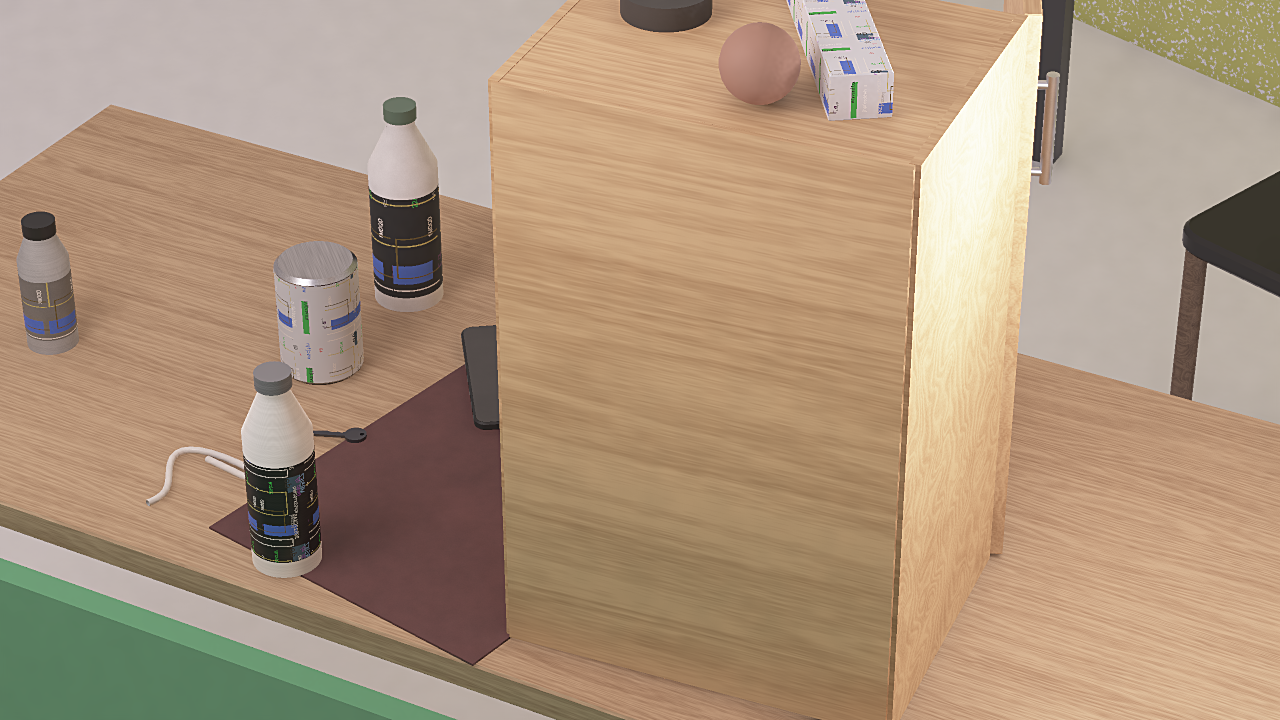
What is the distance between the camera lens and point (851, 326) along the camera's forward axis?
2.13m

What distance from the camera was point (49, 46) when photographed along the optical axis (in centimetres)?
515.7

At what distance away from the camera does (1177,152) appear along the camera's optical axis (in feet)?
15.86

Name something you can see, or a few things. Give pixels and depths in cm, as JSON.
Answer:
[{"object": "bottle", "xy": [280, 477], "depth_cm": 242.9}]

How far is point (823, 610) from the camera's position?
227.3cm

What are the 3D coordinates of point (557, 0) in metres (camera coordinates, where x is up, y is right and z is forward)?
(0.622, -0.143, 5.297)

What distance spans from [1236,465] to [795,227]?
0.67 m

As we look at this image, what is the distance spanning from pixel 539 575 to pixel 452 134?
101.82 inches

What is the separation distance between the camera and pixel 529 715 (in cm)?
366.9

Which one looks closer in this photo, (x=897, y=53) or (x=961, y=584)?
(x=897, y=53)

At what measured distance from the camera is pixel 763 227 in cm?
211.9

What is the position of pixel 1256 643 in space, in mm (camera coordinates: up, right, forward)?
(-223, 485, 2409)

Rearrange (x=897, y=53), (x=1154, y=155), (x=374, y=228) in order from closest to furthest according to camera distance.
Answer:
1. (x=897, y=53)
2. (x=374, y=228)
3. (x=1154, y=155)

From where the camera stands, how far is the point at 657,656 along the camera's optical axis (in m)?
2.36

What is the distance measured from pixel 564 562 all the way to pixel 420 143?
1.822 ft

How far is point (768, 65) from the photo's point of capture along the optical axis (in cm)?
208.4

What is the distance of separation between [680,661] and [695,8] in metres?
0.51

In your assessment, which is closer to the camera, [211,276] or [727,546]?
[727,546]
